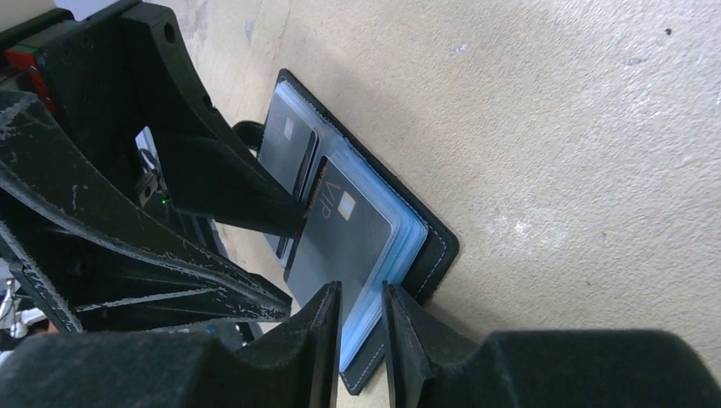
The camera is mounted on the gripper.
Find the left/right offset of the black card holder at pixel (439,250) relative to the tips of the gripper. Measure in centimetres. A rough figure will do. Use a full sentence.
Seen from the wrist camera, the black card holder at pixel (439,250) is offset from the fingertips by 3 cm to the right.
